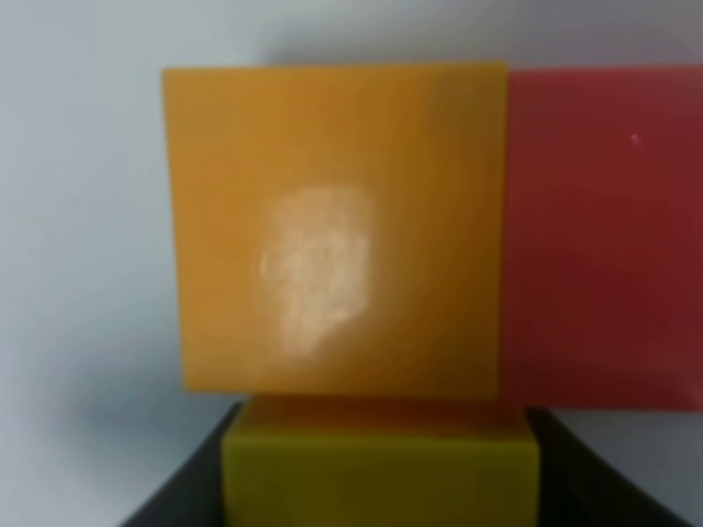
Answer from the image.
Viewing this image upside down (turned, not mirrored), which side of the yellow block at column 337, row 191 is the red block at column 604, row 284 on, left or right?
left

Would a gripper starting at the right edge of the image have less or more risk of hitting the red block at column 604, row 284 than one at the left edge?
more

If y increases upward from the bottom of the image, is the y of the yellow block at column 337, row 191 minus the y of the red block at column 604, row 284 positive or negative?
positive

